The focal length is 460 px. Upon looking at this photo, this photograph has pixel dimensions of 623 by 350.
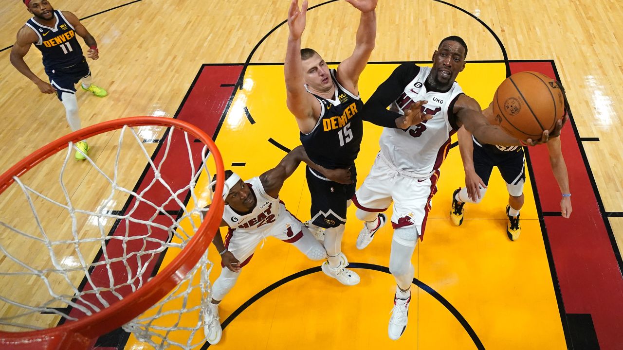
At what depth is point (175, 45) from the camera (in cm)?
733

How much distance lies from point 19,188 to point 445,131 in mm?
4892

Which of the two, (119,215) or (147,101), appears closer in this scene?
(119,215)

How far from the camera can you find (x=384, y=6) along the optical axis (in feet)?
25.2

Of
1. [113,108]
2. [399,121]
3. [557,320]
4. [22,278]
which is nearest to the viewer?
[399,121]

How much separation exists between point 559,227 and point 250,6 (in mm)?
6138

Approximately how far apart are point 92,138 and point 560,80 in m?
5.99

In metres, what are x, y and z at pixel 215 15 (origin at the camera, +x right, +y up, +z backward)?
(-1.66, 2.76, -7.97)

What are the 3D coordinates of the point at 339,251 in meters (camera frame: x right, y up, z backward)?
(0.24, -0.66, -3.95)

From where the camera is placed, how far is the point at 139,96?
254 inches

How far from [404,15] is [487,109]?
4.36 metres

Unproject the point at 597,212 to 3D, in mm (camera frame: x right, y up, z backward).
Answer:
(2745, -361, -4422)

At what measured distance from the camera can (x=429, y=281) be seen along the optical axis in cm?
406

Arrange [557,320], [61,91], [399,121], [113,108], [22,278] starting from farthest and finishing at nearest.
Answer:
[113,108]
[61,91]
[22,278]
[557,320]
[399,121]

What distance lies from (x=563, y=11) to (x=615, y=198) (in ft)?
12.8

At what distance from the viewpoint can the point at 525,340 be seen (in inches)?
143

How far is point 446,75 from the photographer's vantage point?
3.28 metres

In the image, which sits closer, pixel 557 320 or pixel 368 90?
pixel 557 320

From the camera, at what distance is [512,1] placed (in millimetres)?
7504

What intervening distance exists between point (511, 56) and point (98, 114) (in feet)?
18.6

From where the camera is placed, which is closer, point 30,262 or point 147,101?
point 30,262

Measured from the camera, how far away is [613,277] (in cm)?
394

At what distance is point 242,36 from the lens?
736 centimetres
